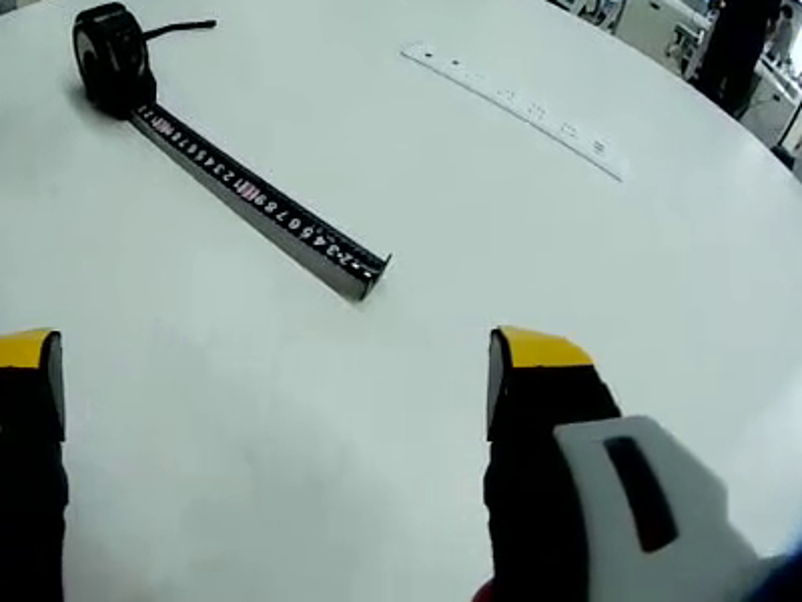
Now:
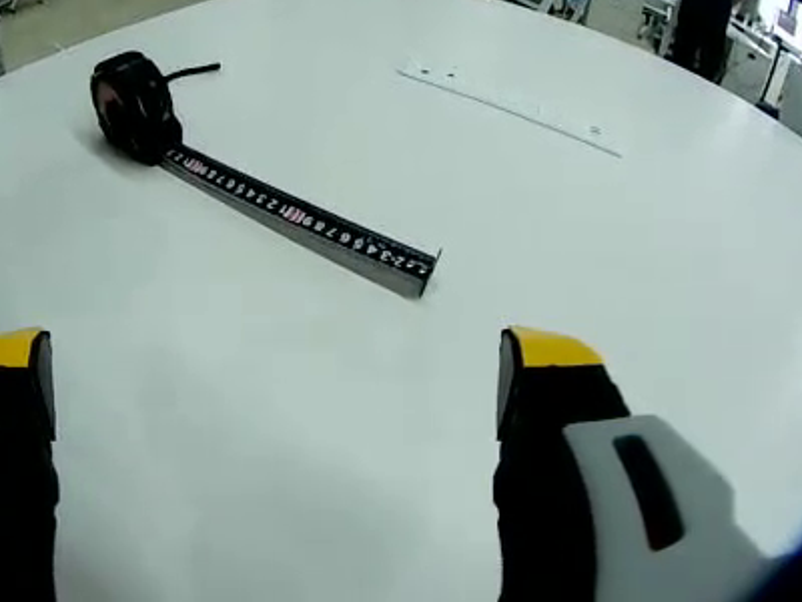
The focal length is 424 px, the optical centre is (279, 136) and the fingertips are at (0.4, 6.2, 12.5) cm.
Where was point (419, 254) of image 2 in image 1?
[368, 255]
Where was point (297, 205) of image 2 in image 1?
[253, 181]
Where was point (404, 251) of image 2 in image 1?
[352, 249]
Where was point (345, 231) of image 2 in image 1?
[296, 217]
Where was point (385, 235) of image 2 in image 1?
[337, 229]
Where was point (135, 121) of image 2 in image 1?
[108, 73]
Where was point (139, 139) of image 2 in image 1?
[109, 92]
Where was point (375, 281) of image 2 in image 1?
[318, 276]
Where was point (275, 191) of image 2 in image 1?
[233, 163]
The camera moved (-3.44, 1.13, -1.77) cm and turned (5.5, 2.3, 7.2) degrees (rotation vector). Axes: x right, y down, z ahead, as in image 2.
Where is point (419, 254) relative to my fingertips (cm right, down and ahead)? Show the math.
Same point in image 1: (368, 255)
Lens distortion: too large to triangulate
Estimated depth ≈ 24.9 cm
Right of the camera ≈ 8.8 cm
Down from the camera ≈ 7.4 cm
Offset = (right, down, depth) − fingertips = (8.8, 7.4, 24.9) − (0.4, 6.2, 12.5) = (8.4, 1.2, 12.4) cm
Between the fingers? no
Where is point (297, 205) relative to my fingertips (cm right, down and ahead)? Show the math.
Same point in image 1: (253, 181)
Lens distortion: small
Without the rotation = (253, 181) rotated by (-5.5, -2.3, -7.2) degrees = (244, 227)
Shift in x = 244 − 297 = -53 px
Pixels from centre = 244 − 279 = -35 px
Depth = (focal length × move right − pixels from centre × move ahead) ÷ shift = (424 × (-3.44) − (-35) × (-1.77)) ÷ (-53) = (-1458.56 − 61.95) ÷ (-53) = -1520.51 ÷ (-53) = 28.7 cm
Right of the camera = (x − centre x) × depth ÷ focal length = (297 − 279) × 28.7 ÷ 424 = 1.2 cm
Down from the camera = (y − centre y) × depth ÷ focal length = (205 − 136) × 28.7 ÷ 424 = 4.7 cm
Offset = (right, down, depth) − fingertips = (1.2, 4.7, 28.7) − (0.4, 6.2, 12.5) = (0.8, -1.5, 16.2) cm
Between the fingers? no
